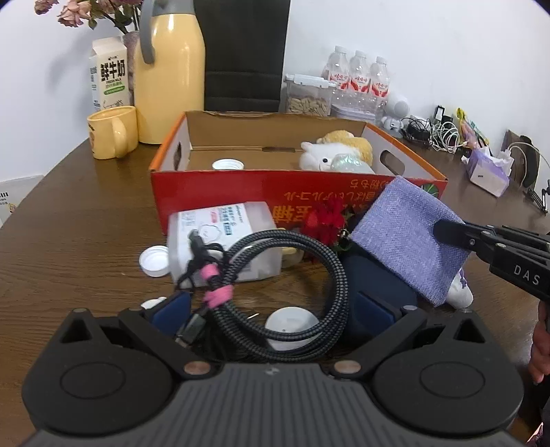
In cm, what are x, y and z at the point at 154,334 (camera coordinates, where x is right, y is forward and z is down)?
(-3.9, 7.3, 3.4)

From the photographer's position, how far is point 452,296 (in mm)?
191

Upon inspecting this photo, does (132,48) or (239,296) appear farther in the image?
(132,48)

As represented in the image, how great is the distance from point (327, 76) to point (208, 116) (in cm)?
39.4

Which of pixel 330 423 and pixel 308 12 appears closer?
pixel 330 423

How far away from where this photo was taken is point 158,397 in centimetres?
4.5

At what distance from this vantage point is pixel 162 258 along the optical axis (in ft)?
0.668

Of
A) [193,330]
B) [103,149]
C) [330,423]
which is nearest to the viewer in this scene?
[330,423]

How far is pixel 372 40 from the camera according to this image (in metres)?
0.542

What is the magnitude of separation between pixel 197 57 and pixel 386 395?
50.4 centimetres

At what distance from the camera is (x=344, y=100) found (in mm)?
608

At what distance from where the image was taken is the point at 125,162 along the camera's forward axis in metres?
0.364

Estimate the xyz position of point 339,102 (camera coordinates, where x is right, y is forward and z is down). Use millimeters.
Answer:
(177, 608, -339)

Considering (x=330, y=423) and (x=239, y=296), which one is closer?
(x=330, y=423)

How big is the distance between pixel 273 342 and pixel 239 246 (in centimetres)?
6.6

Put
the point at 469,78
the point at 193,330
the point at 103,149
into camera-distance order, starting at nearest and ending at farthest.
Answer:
the point at 193,330 → the point at 103,149 → the point at 469,78

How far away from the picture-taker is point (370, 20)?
1.641 feet

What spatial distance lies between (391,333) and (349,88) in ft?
2.232

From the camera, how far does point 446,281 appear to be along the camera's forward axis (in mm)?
173

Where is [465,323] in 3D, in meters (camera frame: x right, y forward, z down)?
(0.072, 0.072, 0.035)

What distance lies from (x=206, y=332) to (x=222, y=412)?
10.7 centimetres

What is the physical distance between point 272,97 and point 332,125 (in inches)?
7.57

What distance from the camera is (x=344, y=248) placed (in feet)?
0.688
